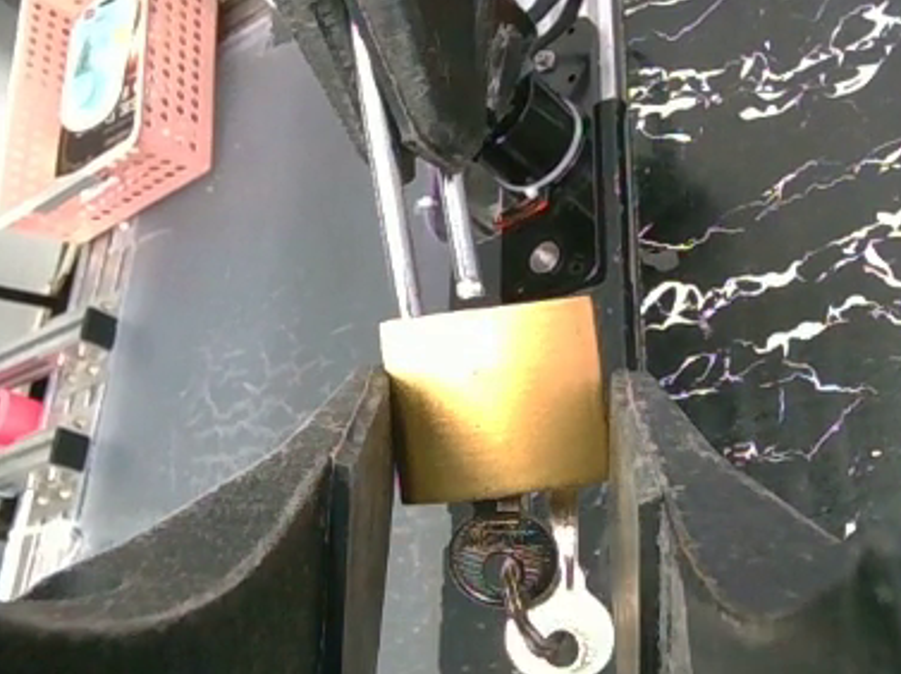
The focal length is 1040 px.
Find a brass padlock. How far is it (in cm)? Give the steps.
Pixel: (498, 390)
Opposite edges: (485, 308), (509, 495)
Apparent span = sqrt((509 - 485)^2 + (495 - 308)^2) = 189 px
Real span ≈ 2.6 cm
Depth = focal length * real span / apparent span = 1040 * 2.6 / 189 = 14.3 cm
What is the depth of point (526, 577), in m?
0.15
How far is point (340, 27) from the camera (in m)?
0.15
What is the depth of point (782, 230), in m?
0.53
